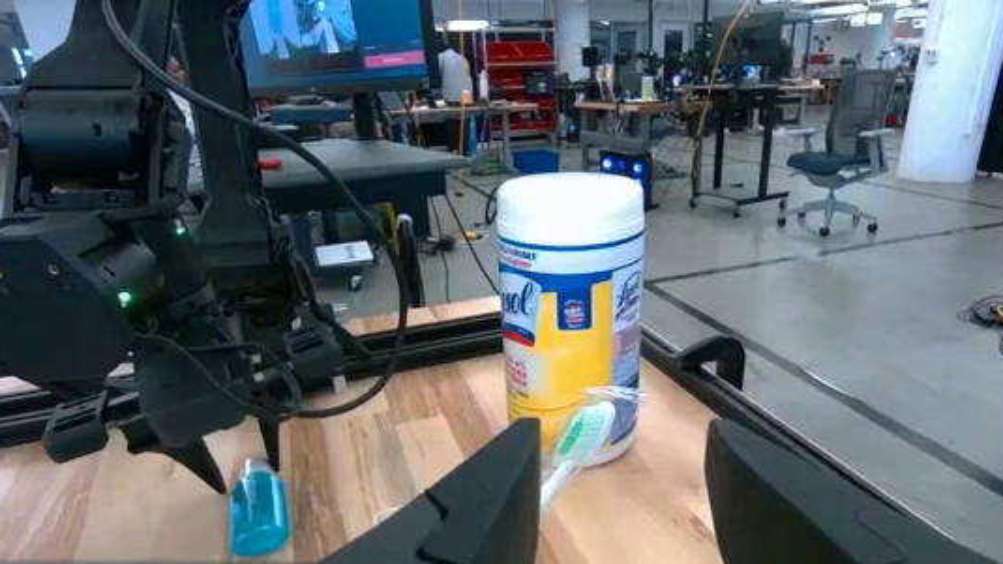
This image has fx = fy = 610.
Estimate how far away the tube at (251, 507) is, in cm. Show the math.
Real span: about 3.8 cm
Endpoints: (229, 507), (287, 507)
Span in the image = 287 - 229 = 58 px
Distance = focal length * real span / span in the image = 610 * 3.8 / 58 = 40.0 cm
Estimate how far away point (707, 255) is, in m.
4.02
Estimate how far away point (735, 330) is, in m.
2.90
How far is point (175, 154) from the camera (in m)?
0.35
